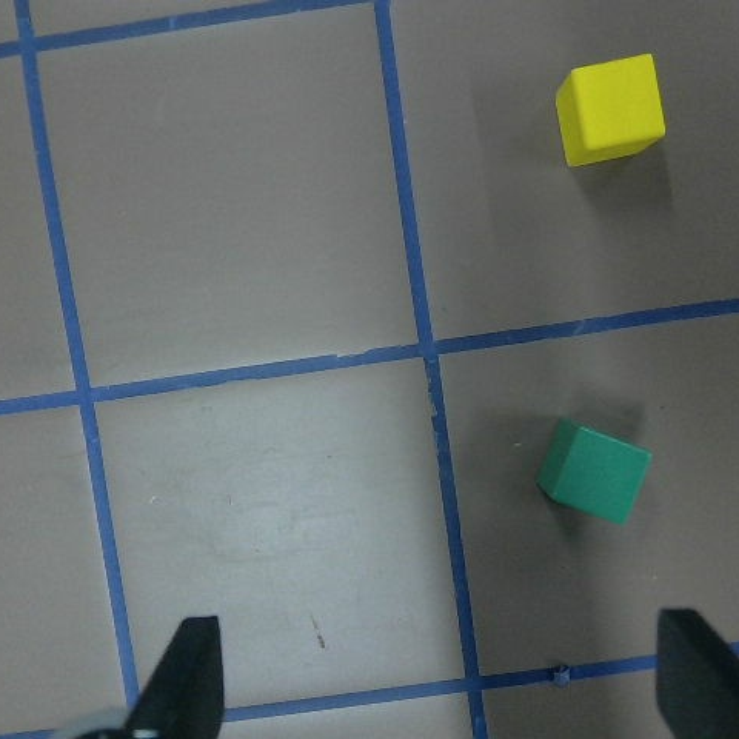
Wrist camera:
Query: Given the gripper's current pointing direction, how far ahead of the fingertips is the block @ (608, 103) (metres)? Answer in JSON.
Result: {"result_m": 0.292}
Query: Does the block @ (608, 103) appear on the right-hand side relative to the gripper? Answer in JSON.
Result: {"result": true}
